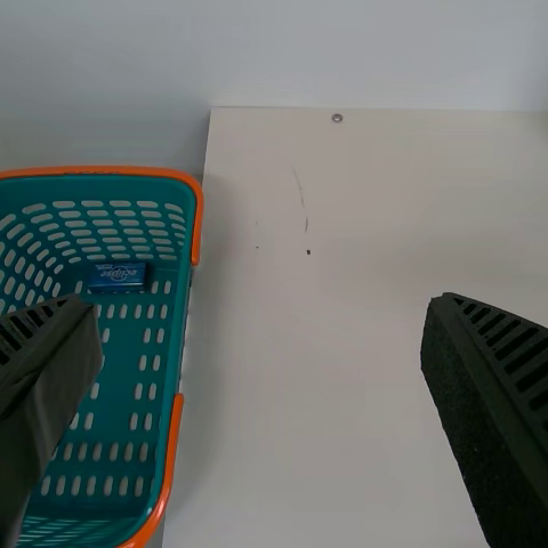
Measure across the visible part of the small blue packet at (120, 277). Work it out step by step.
Real size: about 8.0 cm
Opposite edges: (89, 277), (145, 277)
Apparent size = 145 - 89 = 56 px
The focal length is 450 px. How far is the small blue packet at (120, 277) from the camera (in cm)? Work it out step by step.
Distance from the camera = focal length * real size / apparent size = 450 * 8.0 / 56 = 64.3 cm
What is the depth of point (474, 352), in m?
0.091
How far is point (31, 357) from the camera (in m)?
0.086
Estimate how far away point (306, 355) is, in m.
0.448
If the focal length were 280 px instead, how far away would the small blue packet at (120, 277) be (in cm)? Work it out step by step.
Distance from the camera = focal length * real size / apparent size = 280 * 8.0 / 56 = 40.0 cm
